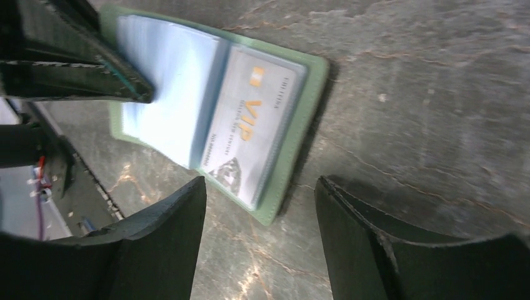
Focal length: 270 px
- To back off from the green cover seen at (317, 65), should the gripper slide right or left? Format: JSON
- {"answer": "left"}
- how far and which way, in camera directions (left/right, up/down, forward/back), is the green cover seen at (317, 65) from the tan-gold credit card seen at (264, 78)? (Unit: metres) Positive means right and up and forward. Format: JSON
- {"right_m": 0.029, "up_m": 0.005, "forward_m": -0.010}
